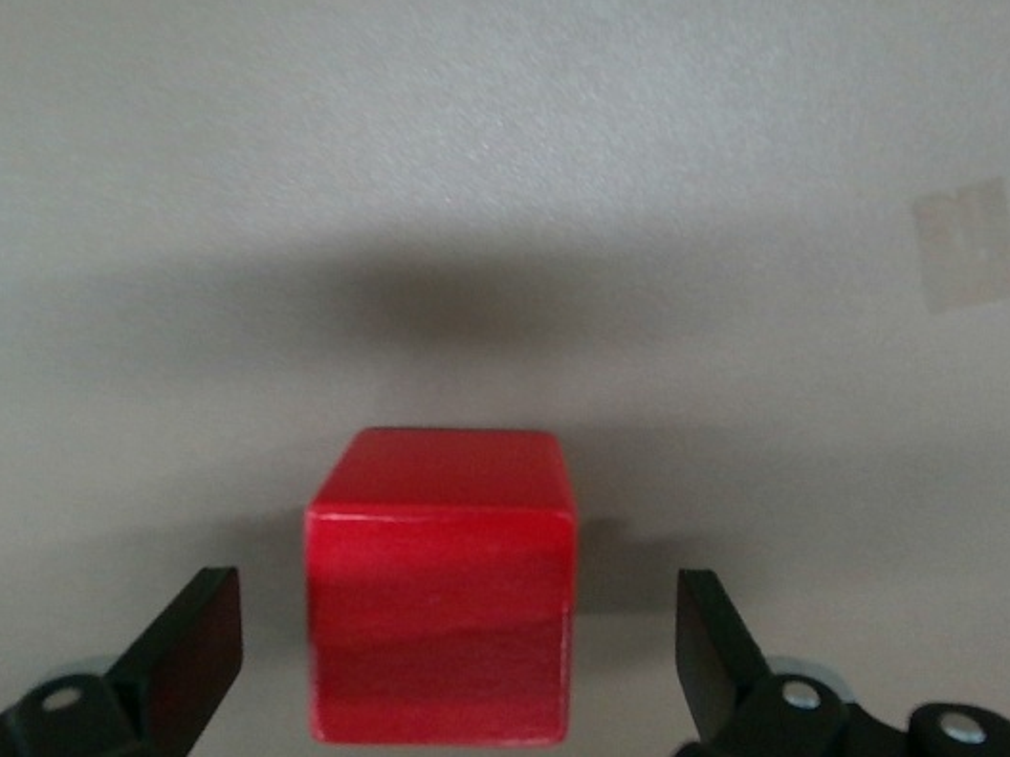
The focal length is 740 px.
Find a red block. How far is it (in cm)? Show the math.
Location: (439, 528)
Edges: (309, 584), (573, 588)
Size in the image = sqrt((573 - 309)^2 + (588 - 584)^2) = 264 px
Physical size ≈ 4.7 cm
Depth = focal length * physical size / size in the image = 740 * 4.7 / 264 = 13.2 cm
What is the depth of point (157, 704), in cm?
11.5
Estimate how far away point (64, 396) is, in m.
0.178
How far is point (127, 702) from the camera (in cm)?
11.0
